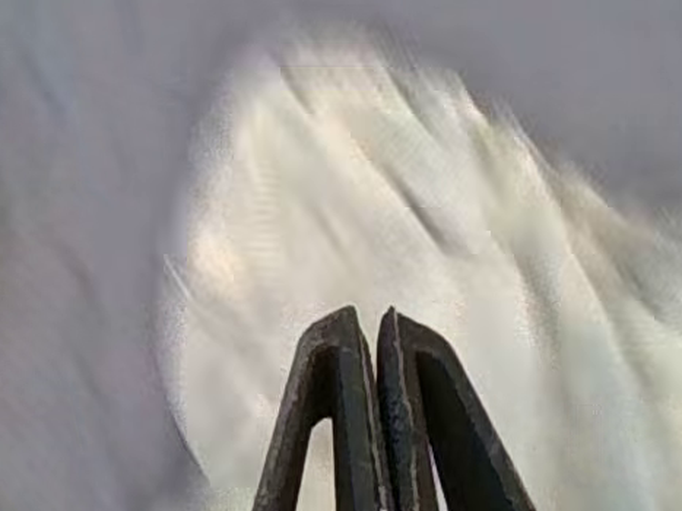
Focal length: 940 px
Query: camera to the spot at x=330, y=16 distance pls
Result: 58.0 centimeters.
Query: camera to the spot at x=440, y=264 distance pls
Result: 48.5 centimeters.
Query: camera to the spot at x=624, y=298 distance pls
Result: 50.2 centimeters.
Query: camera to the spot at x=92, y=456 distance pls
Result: 47.4 centimeters.
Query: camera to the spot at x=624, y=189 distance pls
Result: 56.3 centimeters.
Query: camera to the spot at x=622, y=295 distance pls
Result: 50.3 centimeters.
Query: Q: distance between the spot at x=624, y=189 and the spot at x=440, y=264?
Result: 14.5 centimeters.
